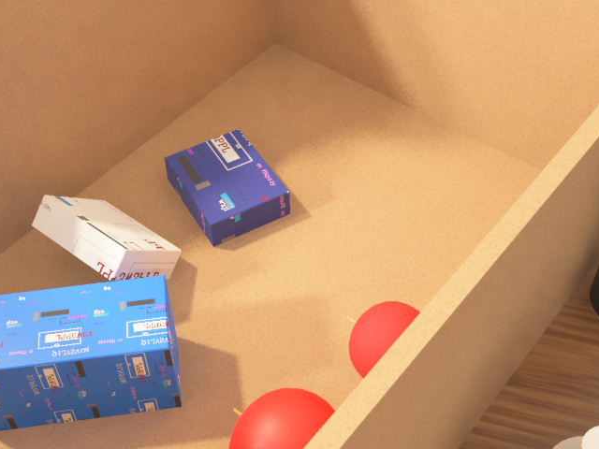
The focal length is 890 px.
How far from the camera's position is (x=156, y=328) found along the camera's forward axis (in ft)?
1.936

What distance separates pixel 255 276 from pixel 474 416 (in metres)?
0.207

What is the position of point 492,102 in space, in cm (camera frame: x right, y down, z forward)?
(16.8, -10.6, 78.0)

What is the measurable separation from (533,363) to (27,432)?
369mm

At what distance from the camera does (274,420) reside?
1.782 feet

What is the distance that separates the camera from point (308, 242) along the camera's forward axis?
739 mm

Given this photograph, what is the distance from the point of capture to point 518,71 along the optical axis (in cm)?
74.1

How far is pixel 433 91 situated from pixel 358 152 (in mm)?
90

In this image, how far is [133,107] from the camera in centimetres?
78.3

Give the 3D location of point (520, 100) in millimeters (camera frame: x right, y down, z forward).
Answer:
(188, -105, 758)

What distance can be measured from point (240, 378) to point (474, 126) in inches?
12.87

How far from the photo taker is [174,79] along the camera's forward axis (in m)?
0.811

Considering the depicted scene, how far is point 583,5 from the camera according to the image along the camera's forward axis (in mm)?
665

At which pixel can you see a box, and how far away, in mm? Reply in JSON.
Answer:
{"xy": [227, 186], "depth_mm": 743}

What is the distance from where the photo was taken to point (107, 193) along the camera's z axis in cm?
77.9
